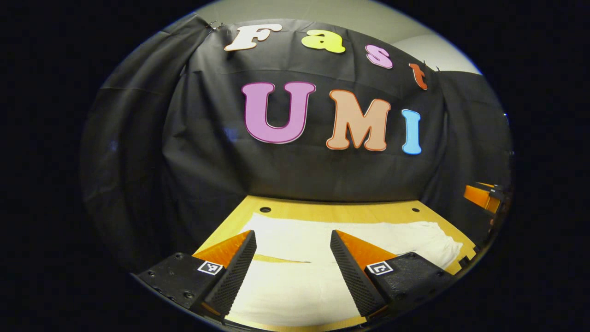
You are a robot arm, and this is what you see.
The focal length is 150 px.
I'd like the distance from the camera to the wooden table at (323, 212). Report lengths in millimeters.
639

i need the depth for pixel (262, 122)
Report lengths in millimeters.
615

Measure the straight-line distance from the wooden table at (323, 212) to pixel (339, 90). Report lengths in millimeters.
636

So how far away from us is pixel (204, 84) in this picture? Report lengths in millimeters.
527

From pixel (262, 122), how far is pixel (222, 82)? Report lengths in millimeters.
328

Where along the depth axis is pixel (222, 82), counting from the camera? Report lengths in millimeters.
533

how far pixel (308, 209) from pixel (204, 84)
Report lengths in millimeters.
890

Calculate the distance from pixel (316, 153) to pixel (273, 65). Report lengths in millimeters.
523

